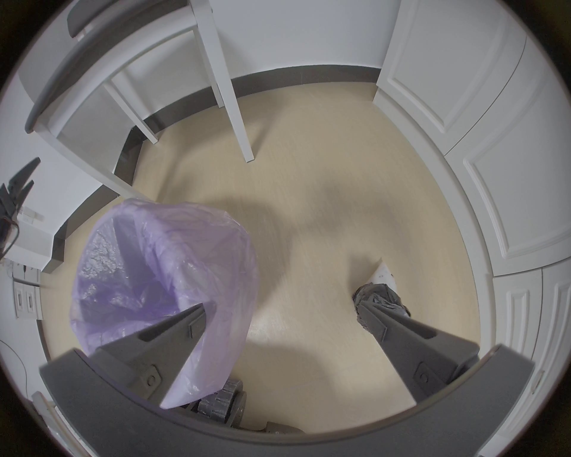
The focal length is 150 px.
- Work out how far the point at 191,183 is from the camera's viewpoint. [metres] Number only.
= 0.412
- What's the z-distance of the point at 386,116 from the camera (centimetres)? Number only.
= 48.1
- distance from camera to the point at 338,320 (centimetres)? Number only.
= 29.5
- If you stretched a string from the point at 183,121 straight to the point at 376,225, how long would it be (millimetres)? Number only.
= 827
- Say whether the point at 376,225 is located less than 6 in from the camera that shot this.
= no
